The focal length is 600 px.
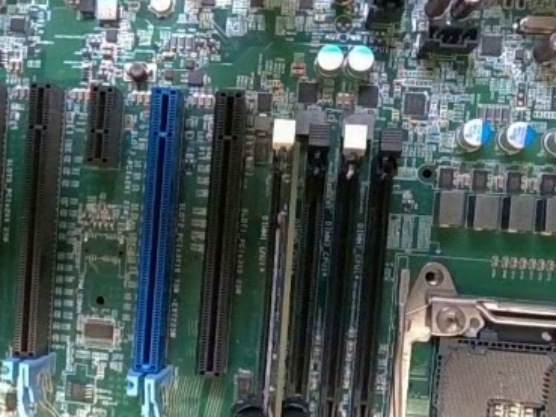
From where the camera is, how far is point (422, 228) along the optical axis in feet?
0.626

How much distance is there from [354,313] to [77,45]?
127 mm

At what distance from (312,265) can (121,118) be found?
0.078 m

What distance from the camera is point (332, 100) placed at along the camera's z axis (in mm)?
194

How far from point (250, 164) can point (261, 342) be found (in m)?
0.057

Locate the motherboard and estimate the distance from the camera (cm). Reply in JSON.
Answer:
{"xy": [103, 264], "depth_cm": 19.3}

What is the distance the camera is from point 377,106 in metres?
0.194

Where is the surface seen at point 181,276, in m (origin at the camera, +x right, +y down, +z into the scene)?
(-0.032, 0.022, 0.192)

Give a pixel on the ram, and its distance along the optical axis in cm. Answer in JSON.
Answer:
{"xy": [279, 324], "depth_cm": 18.8}

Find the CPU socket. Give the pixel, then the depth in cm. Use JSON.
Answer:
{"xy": [517, 398], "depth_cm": 18.6}

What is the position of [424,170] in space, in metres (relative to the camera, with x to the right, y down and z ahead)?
(0.045, -0.011, 0.191)

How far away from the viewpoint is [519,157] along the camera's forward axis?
19.1cm

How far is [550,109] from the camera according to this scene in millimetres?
192

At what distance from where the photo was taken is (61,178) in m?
0.194

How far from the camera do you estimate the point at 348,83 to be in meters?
0.194

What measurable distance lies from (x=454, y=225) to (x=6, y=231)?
0.145 meters

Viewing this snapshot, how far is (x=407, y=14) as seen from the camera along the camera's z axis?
195 mm
